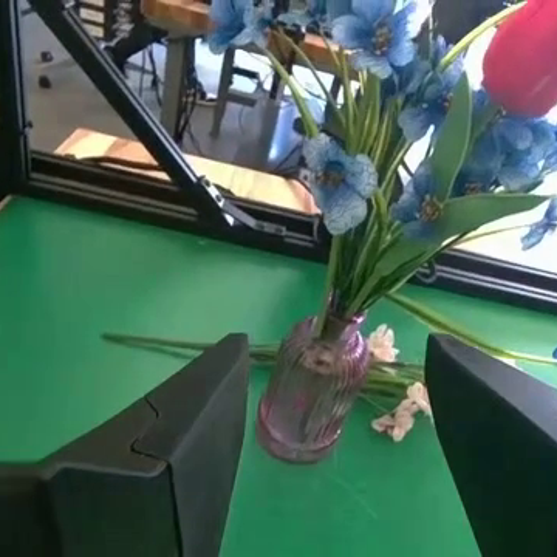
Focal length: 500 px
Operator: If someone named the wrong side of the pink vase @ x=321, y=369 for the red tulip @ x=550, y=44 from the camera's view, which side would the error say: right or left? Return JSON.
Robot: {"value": "left"}
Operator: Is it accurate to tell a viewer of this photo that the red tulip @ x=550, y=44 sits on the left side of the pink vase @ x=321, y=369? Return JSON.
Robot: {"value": "no"}
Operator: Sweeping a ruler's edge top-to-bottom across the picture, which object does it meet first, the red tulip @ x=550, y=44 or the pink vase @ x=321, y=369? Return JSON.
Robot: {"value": "the red tulip"}
